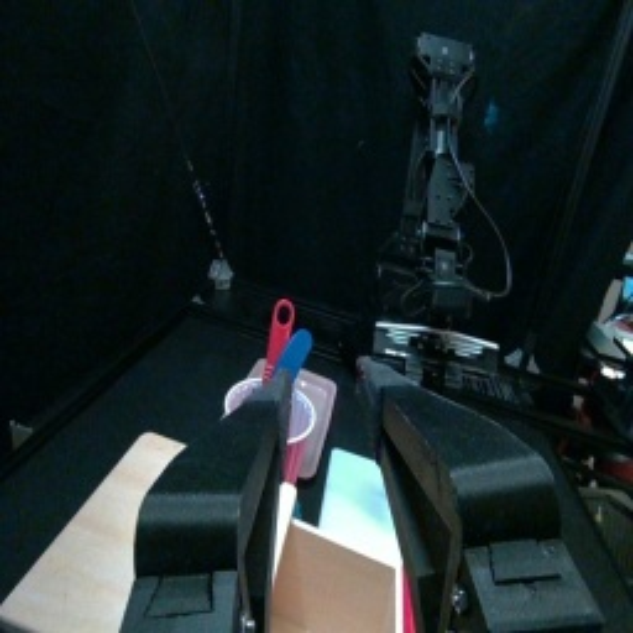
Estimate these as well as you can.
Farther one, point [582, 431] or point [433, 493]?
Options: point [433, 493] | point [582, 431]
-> point [582, 431]
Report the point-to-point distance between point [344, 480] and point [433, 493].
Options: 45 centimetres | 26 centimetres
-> 45 centimetres
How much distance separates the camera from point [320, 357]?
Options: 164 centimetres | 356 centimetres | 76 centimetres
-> 76 centimetres
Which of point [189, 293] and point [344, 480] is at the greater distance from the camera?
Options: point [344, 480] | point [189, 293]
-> point [189, 293]
